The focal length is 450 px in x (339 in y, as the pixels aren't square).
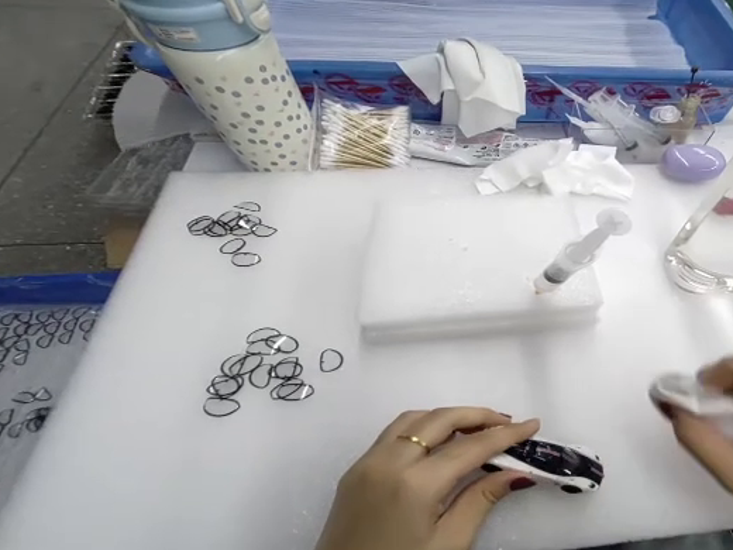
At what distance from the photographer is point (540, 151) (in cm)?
36.8

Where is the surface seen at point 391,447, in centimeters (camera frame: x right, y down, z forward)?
(1.1, 11.2, 22.0)

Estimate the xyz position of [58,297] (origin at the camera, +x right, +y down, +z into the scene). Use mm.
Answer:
(-335, 44, 688)

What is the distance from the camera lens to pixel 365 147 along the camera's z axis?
16.98 inches

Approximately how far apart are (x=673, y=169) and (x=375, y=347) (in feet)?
1.061

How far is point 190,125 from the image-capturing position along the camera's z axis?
0.540 metres

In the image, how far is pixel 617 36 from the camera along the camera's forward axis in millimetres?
527

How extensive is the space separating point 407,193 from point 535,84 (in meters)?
0.181

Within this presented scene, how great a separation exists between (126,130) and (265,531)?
0.517 m

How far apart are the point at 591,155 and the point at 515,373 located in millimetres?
259

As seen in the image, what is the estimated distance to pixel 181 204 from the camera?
434 mm

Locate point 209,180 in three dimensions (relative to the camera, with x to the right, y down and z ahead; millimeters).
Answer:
(-116, -99, 452)

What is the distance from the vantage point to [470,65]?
1.245 ft

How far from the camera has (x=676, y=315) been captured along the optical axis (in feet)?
0.874

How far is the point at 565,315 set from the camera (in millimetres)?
256

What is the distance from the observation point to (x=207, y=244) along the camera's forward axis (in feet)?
1.305

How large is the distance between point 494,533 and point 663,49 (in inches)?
26.49
